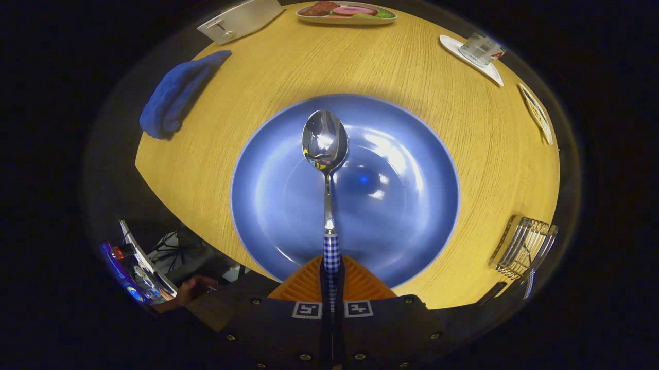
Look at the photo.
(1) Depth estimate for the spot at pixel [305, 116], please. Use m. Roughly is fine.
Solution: 0.13 meters
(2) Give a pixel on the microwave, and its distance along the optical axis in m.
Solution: I can't see the microwave here.
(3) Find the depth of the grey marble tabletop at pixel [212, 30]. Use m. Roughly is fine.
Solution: I can't tell, because I don't see any grey marble tabletop.
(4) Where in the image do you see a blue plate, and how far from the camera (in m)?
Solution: [412, 232], 0.14 meters
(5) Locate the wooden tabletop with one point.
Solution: [247, 103]
